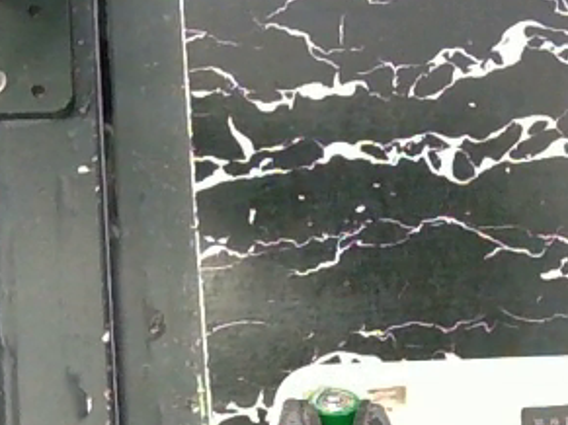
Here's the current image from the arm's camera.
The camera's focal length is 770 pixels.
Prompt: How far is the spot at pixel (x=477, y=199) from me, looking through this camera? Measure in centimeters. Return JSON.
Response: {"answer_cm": 40}

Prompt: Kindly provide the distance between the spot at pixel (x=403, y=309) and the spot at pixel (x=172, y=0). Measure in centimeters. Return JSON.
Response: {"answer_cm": 19}

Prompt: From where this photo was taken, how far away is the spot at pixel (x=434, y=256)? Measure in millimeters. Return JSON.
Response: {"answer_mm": 384}

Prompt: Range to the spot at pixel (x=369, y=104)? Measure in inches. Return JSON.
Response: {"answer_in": 16}

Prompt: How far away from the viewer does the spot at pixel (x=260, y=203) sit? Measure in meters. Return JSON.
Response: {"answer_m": 0.38}

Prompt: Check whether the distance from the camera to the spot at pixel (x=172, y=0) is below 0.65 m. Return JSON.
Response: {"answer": true}

